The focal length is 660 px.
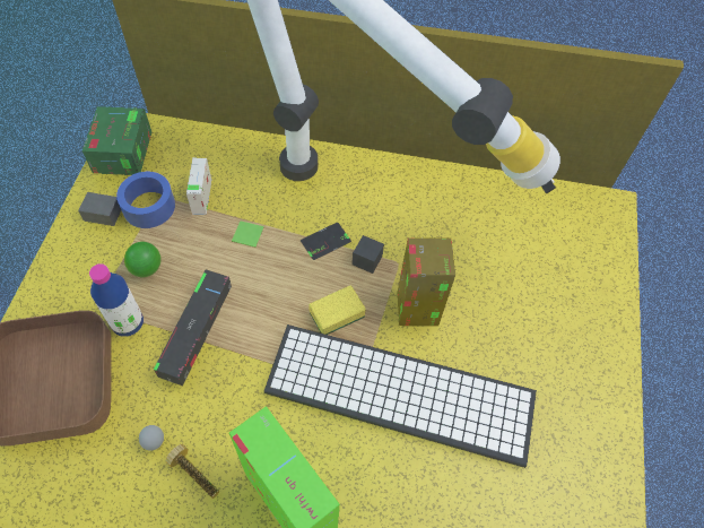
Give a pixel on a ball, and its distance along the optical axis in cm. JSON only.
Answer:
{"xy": [150, 438], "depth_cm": 101.7}

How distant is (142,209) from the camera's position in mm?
1232

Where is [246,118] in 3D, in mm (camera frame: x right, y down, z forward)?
(-258, -359, 1597)

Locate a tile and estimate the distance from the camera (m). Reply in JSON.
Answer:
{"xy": [248, 234], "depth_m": 1.265}

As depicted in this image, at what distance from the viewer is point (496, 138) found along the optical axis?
920 mm

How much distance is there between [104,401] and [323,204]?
560 millimetres

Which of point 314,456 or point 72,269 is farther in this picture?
point 72,269

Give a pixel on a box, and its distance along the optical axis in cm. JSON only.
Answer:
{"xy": [286, 481], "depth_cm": 81.3}

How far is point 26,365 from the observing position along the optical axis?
43.62 inches

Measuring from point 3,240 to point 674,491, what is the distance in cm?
236.7

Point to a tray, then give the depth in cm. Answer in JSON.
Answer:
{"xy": [44, 379], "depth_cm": 109.6}

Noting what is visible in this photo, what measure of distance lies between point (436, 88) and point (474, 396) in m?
0.51

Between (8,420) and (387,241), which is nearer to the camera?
(8,420)

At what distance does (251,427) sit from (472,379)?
42.9cm

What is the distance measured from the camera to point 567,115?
1.41m

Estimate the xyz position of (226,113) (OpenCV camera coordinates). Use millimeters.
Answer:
(-309, -371, 1597)

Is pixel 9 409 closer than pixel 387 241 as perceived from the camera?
Yes

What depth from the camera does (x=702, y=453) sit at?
2.04 m

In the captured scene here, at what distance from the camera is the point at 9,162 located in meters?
2.53

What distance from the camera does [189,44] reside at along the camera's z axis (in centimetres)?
143.0

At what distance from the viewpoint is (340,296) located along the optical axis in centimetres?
116.6
